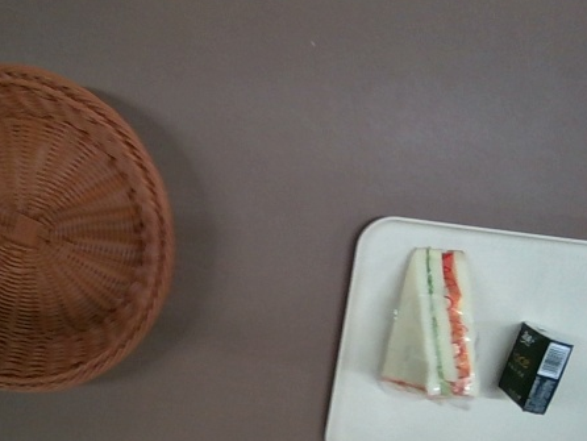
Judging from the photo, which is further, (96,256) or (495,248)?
(495,248)

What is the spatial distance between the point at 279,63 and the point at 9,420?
46.0 centimetres

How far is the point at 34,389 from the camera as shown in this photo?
447 millimetres

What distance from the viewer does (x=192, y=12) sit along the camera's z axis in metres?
0.475

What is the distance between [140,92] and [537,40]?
366 millimetres

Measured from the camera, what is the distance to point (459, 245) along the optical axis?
1.670ft

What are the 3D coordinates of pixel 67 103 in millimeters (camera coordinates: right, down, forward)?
(-191, -99, 425)

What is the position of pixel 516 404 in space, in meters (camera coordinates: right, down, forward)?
(0.229, 0.190, 0.530)

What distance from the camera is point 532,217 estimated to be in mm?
511

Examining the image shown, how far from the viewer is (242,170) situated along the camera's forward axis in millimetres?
492

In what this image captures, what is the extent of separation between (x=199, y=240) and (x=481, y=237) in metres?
0.273

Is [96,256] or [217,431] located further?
[217,431]

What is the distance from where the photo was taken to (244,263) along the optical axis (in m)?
0.501

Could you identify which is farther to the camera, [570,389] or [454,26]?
[570,389]

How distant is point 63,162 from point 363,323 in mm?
328

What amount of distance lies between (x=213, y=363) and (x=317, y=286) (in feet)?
0.437

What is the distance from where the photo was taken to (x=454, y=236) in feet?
1.665

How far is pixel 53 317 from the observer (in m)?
0.483

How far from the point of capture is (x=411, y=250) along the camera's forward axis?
1.662 ft

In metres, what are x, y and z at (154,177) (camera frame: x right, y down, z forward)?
(-0.119, -0.037, 0.431)

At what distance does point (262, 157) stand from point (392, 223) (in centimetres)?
14.0
